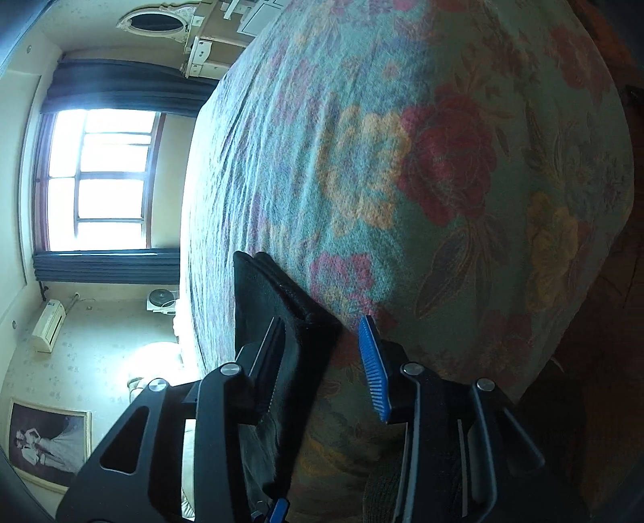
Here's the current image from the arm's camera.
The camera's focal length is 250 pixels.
Operator: Tell me how far into the scene the bed located at (402, 160) sits, measured from the camera. Measure in meters.
Robot: 0.14
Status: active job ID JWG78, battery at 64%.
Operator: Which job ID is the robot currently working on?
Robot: The active job ID is JWG78.
Operator: What is the Euclidean distance between the spot at (139, 140) and the bed located at (402, 160), in meters?
Robot: 3.41
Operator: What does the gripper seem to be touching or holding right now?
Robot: One of its fingers appears to be touching a dark piece of cloth on the bed, but the cloth isn't gripped between both fingers.
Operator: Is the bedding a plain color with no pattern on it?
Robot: No, it has a floral pattern.
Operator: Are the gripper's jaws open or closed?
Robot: Open
Operator: Need depth of the spot at (159, 227) from the camera. Measure in meters.
Robot: 2.64
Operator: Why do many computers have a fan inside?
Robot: The fan moves air to keep parts such as the processor from overheating.
